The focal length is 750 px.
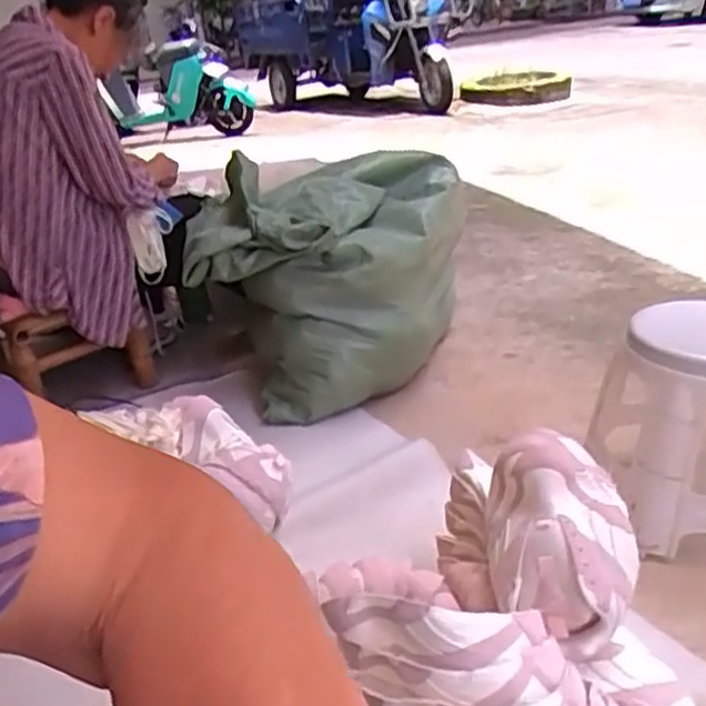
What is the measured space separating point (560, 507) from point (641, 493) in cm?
37.7

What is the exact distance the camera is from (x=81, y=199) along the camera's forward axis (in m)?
1.408

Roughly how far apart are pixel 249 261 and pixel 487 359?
624 mm

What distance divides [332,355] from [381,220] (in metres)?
0.304

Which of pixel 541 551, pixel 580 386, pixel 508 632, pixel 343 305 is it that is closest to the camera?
pixel 508 632

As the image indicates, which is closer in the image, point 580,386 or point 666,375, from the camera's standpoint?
point 666,375

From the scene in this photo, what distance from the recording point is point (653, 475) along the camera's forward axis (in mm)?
1103

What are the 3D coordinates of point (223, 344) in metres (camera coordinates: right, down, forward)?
(-0.337, -0.022, 1.941)

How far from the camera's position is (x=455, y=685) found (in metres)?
0.662

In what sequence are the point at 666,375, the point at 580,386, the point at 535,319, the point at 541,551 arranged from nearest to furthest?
the point at 541,551 < the point at 666,375 < the point at 580,386 < the point at 535,319

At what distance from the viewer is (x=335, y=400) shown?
4.941 ft

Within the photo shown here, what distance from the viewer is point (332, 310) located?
1393mm

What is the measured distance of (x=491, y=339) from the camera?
1717mm

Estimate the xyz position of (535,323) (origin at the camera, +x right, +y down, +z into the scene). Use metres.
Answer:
(0.439, -0.071, 1.828)

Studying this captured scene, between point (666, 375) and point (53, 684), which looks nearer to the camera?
point (53, 684)

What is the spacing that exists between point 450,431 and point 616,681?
2.670 ft

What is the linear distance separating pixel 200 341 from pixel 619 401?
3.557 feet

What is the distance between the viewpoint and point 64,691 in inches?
32.45

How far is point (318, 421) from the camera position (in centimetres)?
150.6

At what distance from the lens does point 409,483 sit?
128.2cm

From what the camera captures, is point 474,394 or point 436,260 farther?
point 474,394

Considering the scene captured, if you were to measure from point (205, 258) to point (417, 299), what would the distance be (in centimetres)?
40.4

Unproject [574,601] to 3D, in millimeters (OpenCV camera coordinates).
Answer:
(217, 243, 742)
